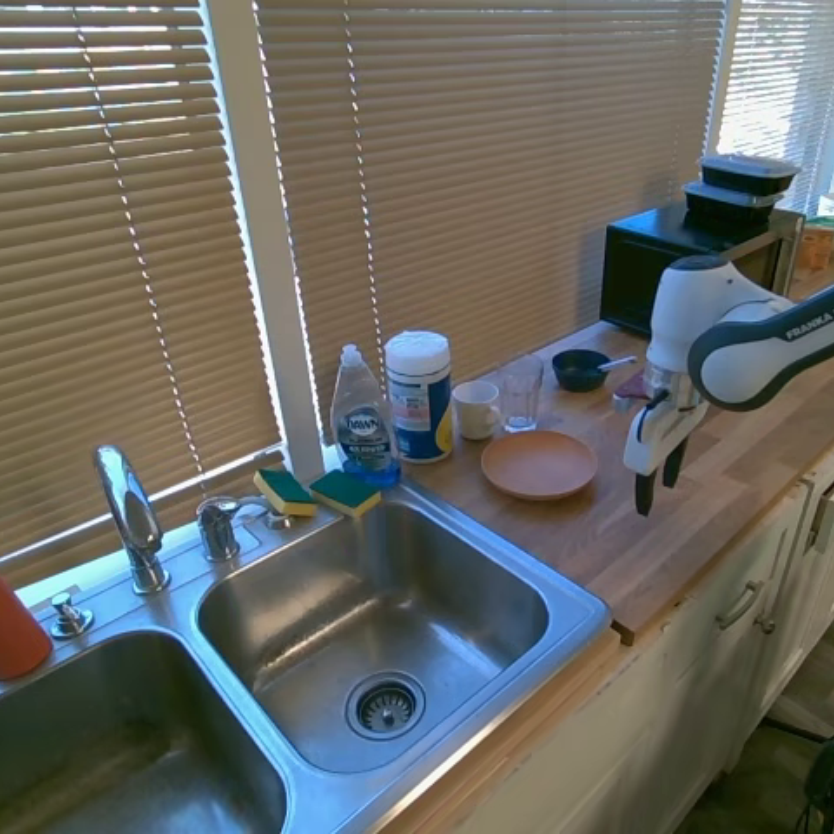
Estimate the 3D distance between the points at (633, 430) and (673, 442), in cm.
8.8
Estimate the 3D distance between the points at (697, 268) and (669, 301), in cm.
4.8
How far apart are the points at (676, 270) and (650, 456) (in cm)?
22.7
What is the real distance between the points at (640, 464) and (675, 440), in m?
0.083
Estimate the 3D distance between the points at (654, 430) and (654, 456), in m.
0.042
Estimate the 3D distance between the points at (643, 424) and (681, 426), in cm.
10.6
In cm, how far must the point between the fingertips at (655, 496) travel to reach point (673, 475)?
4.4
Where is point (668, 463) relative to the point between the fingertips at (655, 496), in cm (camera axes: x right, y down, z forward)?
2.1, -4.7, 1.3
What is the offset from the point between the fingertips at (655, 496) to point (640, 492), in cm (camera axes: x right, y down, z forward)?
-3.5, -1.1, -5.3
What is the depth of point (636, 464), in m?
0.879
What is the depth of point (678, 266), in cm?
82.5
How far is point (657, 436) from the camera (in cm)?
86.4
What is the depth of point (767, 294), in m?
0.810
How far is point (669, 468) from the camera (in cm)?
102.0
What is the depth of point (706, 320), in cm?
82.2
